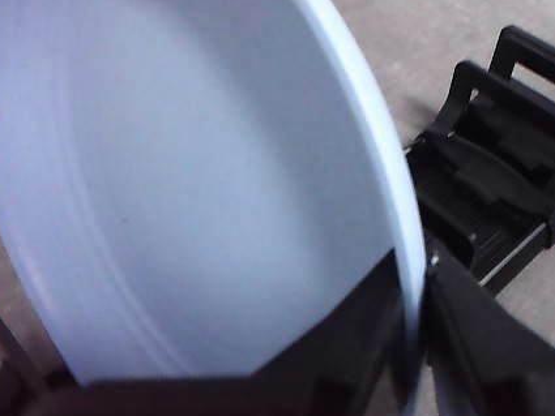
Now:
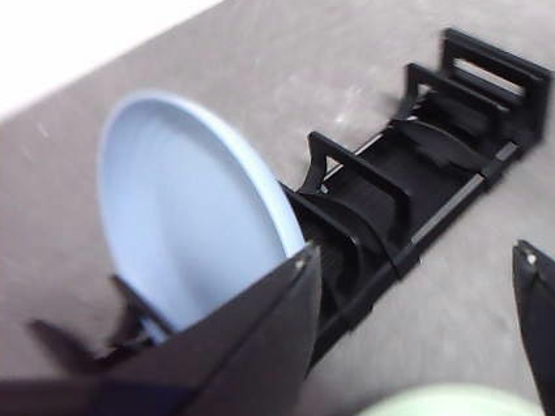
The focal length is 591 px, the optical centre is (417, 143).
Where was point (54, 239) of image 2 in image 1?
out of view
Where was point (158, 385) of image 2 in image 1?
on the gripper
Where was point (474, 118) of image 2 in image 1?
[538, 144]
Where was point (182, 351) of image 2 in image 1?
on the gripper
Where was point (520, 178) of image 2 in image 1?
out of view
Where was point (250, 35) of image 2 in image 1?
hidden
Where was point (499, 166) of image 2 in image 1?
out of view
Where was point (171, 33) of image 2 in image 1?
out of view
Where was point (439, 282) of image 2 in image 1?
hidden
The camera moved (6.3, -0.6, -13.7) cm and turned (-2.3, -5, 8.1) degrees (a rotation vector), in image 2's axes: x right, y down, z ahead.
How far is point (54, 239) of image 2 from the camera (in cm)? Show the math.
In image 1: out of view, so can't triangulate
Depth by eye ≈ 49.2 cm
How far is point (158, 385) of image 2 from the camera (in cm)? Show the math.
In image 1: it moves with the camera, so can't triangulate
Depth by eye ≈ 5.7 cm
